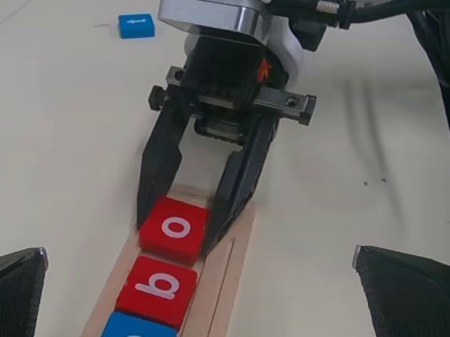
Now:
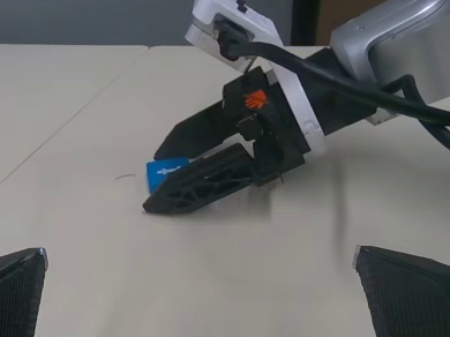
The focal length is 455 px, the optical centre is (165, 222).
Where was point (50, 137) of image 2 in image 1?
out of view
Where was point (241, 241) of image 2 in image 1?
hidden
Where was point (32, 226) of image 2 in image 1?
[23, 53]
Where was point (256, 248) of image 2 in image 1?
hidden
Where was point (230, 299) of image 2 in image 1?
hidden
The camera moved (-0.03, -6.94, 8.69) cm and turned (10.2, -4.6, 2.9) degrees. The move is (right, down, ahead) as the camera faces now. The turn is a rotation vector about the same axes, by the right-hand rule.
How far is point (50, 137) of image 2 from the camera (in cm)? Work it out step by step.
Same point in image 1: out of view, so can't triangulate
Estimated depth ≈ 42.8 cm
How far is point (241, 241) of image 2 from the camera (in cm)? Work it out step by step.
Same point in image 1: hidden, so can't triangulate
Estimated depth ≈ 27.6 cm
